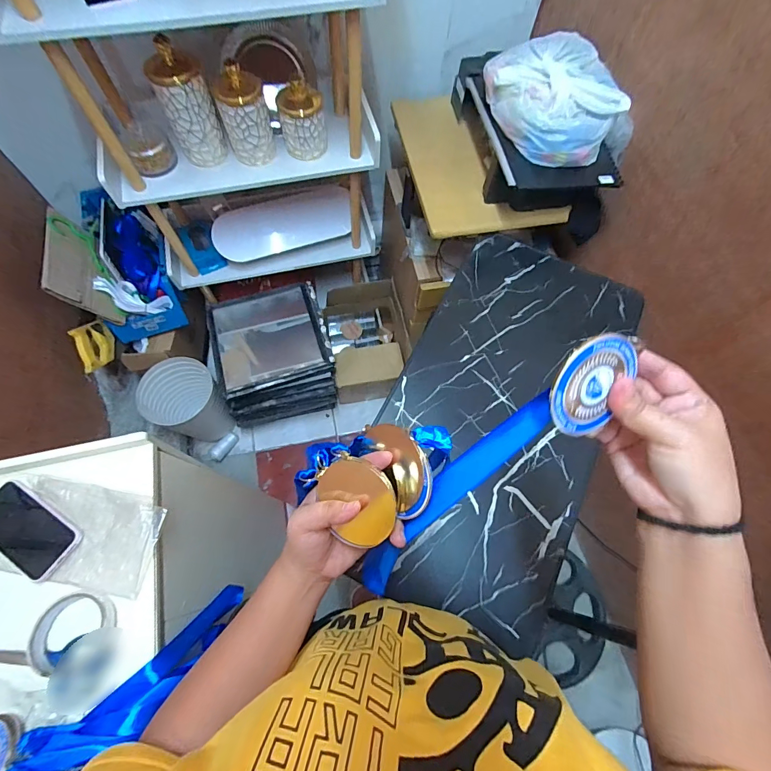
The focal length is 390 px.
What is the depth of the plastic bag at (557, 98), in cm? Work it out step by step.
Endpoints: (486, 98), (631, 99)
Real size ≈ 28.8 cm
Apparent size = √((631 - 486)² + (99 - 98)²) = 145 px
Depth = focal length · real size / apparent size = 390 · 28.8 / 145 = 77.5 cm
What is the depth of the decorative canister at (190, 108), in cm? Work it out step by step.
Endpoints: (157, 34), (215, 166)
Real size ≈ 30.3 cm
Apparent size = √((215 - 157)² + (166 - 34)²) = 144 px
Depth = focal length · real size / apparent size = 390 · 30.3 / 144 = 82.1 cm
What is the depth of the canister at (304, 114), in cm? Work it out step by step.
Endpoints: (296, 78), (308, 161)
Real size ≈ 19.0 cm
Apparent size = √((308 - 296)² + (161 - 78)²) = 84 px
Depth = focal length · real size / apparent size = 390 · 19.0 / 84 = 88.2 cm
